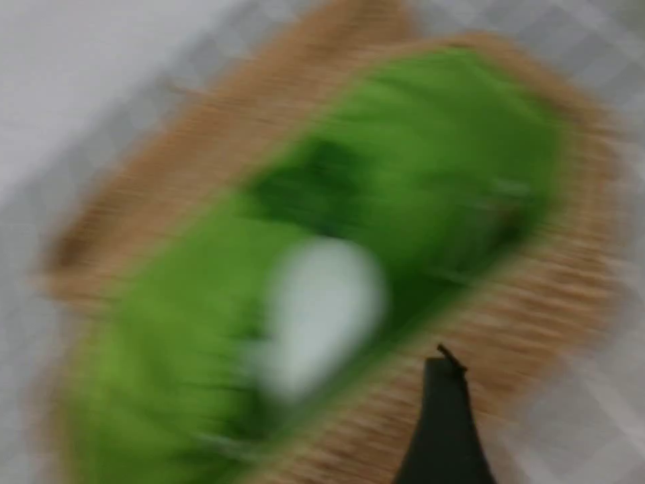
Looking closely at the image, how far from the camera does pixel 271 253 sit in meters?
0.365

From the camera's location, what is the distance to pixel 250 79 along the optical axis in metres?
0.458

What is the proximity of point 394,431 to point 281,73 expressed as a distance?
303mm

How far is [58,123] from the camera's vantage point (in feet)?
1.888

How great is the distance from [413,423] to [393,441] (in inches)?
0.51

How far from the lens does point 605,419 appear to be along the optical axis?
0.298 m

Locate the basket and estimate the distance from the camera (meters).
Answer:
(533, 303), 0.231 meters

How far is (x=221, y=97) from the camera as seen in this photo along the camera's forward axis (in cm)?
46.0

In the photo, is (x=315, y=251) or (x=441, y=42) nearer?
(x=441, y=42)

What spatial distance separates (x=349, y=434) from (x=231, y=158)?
11.13 inches

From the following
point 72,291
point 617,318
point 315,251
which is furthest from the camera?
point 72,291

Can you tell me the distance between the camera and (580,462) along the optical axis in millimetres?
296

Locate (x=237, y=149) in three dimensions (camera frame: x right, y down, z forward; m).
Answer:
(-0.064, -0.069, 0.462)

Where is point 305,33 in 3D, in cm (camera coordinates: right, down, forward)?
(-1.2, -15.2, 44.9)

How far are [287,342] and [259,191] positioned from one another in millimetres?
90

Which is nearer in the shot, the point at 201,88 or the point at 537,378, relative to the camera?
the point at 537,378

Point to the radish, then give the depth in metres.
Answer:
(321, 308), 0.351 metres

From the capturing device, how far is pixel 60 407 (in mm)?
309

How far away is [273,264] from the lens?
36.5 cm
